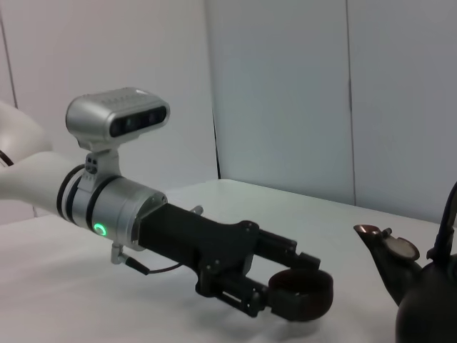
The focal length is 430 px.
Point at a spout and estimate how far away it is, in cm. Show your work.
Location: (398, 271)
Edges: (376, 265), (413, 246)
Size in pixels = sqrt((413 - 376)^2 + (265 - 246)^2) = 42 px
Actual size: about 2.9 cm
Distance from the camera = focal length * actual size / size in pixels = 430 * 2.9 / 42 = 29.7 cm
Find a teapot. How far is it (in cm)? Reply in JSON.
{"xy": [424, 292], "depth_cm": 25.8}
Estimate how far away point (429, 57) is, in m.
0.560
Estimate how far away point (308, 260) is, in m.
0.361
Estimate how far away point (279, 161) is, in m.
0.848
